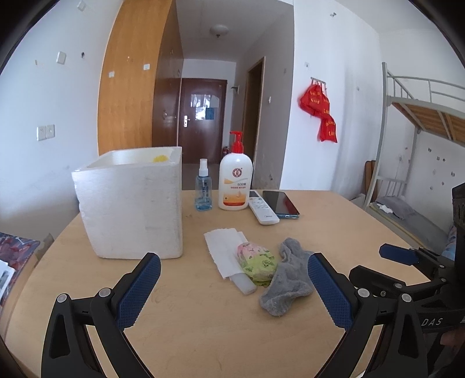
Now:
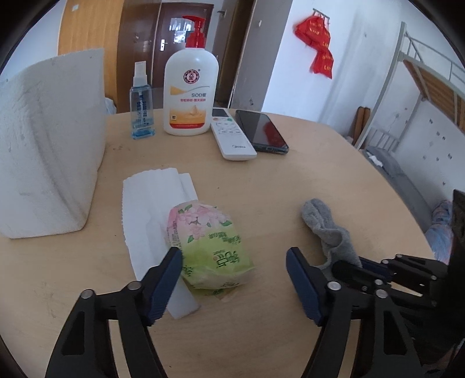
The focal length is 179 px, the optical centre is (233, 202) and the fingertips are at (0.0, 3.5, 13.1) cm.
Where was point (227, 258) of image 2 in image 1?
[269, 263]
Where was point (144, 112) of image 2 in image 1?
[206, 193]
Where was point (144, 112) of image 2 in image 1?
[207, 193]
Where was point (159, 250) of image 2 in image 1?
[234, 263]
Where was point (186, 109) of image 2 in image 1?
[234, 193]
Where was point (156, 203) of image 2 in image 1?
[229, 243]
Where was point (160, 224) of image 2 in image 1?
[233, 252]
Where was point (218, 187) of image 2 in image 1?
[259, 239]
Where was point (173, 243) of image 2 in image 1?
[241, 259]
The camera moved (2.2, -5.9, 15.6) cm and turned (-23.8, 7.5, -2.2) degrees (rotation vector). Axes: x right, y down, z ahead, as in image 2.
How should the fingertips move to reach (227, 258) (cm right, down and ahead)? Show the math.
Match in image 1: (269, 263)
Lens distortion: small
Without the rotation = (269, 263) rotated by (23.8, -7.5, 2.2) degrees = (243, 187)
Disparity in y = 187 − 258 = -71 px
Pixels from centre = 187 − 202 = -15 px
Depth = (focal length × move down − pixels from centre × move ahead) / disparity = (179 × (-5.9) − (-15) × 15.6) / (-71) = (-1056.1 − (-234)) / (-71) = -822.1 / (-71) = 11.6 cm
Right of the camera ≈ -0.4 cm
Down from the camera ≈ 3.8 cm
Offset = (right, down, depth) − fingertips = (-0.4, 3.8, 11.6) − (0.0, 3.5, 13.1) = (-0.4, 0.3, -1.5) cm
Is that point where the fingertips would close? yes
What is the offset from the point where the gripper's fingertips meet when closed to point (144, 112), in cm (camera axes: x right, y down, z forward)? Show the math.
Match in image 1: (206, 193)
Lens distortion: too large to triangulate
Estimated depth ≈ 22.8 cm
Right of the camera ≈ -13.9 cm
Down from the camera ≈ -14.0 cm
Offset = (right, down, depth) − fingertips = (-13.9, -14.0, 22.8) − (0.0, 3.5, 13.1) = (-13.9, -17.5, 9.7) cm
Is that point where the fingertips would close? no
